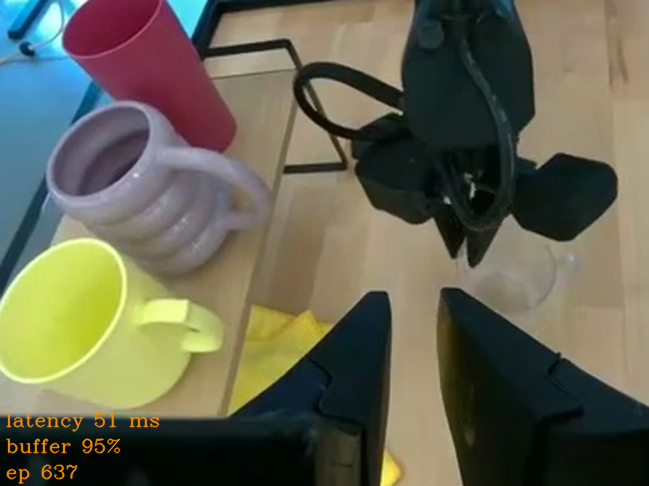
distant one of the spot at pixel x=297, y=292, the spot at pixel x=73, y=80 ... spot at pixel x=73, y=80
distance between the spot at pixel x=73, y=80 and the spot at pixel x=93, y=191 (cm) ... 231.0
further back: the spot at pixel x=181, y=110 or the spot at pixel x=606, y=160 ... spot at pixel x=606, y=160
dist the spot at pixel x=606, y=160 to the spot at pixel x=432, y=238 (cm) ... 18.4
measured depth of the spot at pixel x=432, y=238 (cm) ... 52.4
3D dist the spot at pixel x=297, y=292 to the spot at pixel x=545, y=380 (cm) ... 47.9
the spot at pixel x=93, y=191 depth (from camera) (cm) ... 36.3
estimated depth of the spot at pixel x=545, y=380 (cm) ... 6.8
